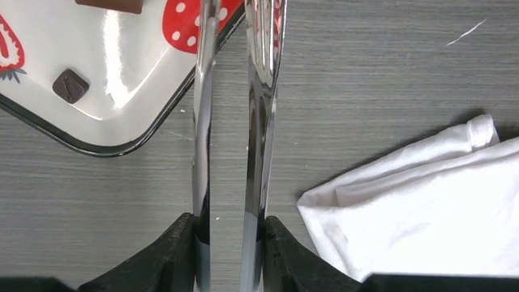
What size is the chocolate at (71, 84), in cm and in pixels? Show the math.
Real size ≈ 1.8 cm
Endpoints: (61, 97), (78, 76)
Size in the image = sqrt((78 - 61)^2 + (97 - 76)^2) = 27 px
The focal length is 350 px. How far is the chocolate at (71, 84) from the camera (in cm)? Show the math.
Depth = focal length * real size / size in the image = 350 * 1.8 / 27 = 23.3 cm
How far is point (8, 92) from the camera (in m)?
0.228
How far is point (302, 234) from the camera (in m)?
0.318
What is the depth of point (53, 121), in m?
0.238
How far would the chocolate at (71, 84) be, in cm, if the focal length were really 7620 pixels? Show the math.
Depth = focal length * real size / size in the image = 7620 * 1.8 / 27 = 508.0 cm
